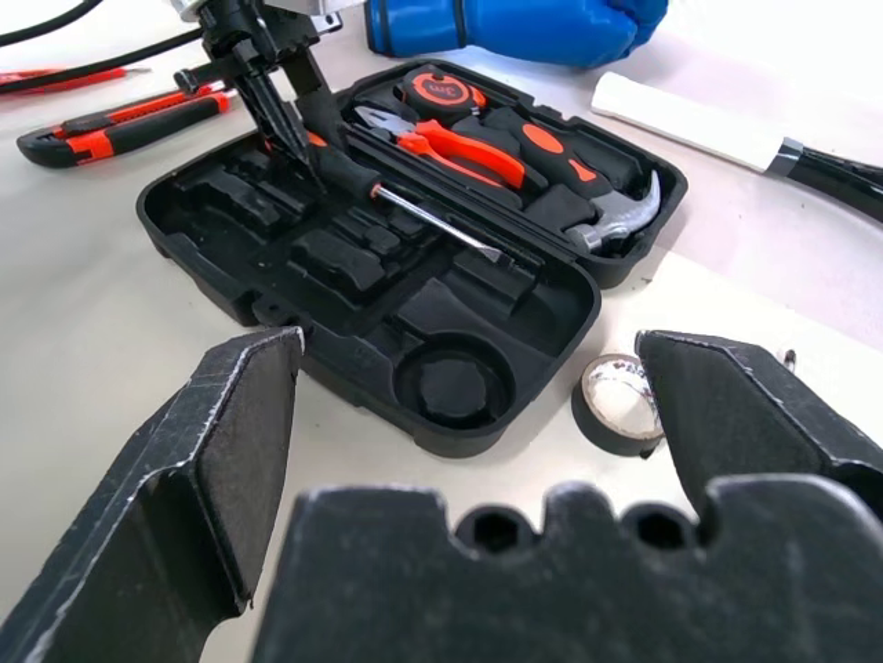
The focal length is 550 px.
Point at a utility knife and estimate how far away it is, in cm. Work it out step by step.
Pixel: (131, 126)
Edge pixels: (120, 107), (132, 149)
Size in pixels = √((132 − 120)² + (149 − 107)²) = 44 px
True size ≈ 2.9 cm
Distance = focal length × true size ÷ size in pixels = 550 × 2.9 ÷ 44 = 36.2 cm
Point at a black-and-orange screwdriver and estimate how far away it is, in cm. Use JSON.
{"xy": [349, 170], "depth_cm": 32.2}
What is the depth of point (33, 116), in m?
0.384
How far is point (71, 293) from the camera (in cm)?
29.5
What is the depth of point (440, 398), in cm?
24.8
